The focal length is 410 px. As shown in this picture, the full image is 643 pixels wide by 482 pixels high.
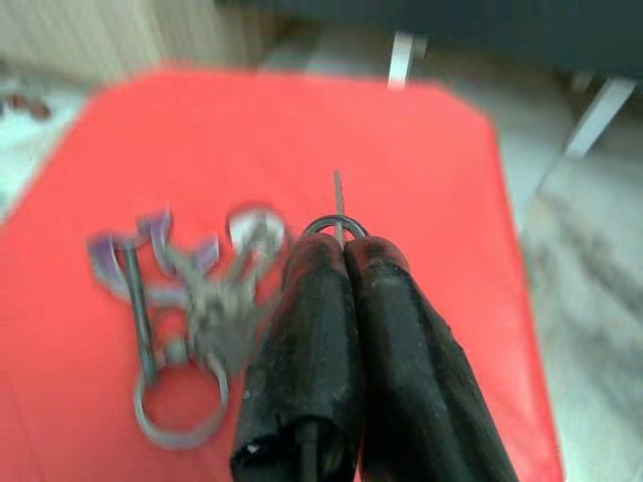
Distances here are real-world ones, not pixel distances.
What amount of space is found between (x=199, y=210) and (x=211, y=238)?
2.0 cm

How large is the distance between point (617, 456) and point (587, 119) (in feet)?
1.931

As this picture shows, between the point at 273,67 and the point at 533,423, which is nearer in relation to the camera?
the point at 533,423

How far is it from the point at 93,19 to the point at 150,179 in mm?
686

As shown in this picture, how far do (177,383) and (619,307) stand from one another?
73.6 centimetres

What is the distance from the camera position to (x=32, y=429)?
14.2cm

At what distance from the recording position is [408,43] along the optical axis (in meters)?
0.799

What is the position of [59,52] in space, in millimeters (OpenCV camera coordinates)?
(-526, -368, 816)

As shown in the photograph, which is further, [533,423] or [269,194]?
[269,194]

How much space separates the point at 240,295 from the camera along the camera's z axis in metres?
0.168

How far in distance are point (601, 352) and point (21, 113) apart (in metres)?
1.242

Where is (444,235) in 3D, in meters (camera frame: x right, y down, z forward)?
(0.059, 0.001, 0.189)

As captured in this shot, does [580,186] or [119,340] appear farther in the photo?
[580,186]

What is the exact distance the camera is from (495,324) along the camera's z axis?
0.163 m

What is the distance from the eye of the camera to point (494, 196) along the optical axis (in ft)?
0.674

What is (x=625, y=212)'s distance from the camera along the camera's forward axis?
2.488ft

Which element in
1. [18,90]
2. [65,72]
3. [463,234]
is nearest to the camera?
[463,234]

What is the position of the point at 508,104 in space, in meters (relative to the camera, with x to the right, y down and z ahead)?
(0.442, -0.302, 0.934)

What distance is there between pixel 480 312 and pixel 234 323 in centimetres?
10.1

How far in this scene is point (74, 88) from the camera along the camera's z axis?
945mm

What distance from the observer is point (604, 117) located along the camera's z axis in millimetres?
761

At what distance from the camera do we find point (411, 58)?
2.743ft

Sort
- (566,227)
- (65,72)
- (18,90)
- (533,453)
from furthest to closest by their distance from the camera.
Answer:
1. (18,90)
2. (65,72)
3. (566,227)
4. (533,453)
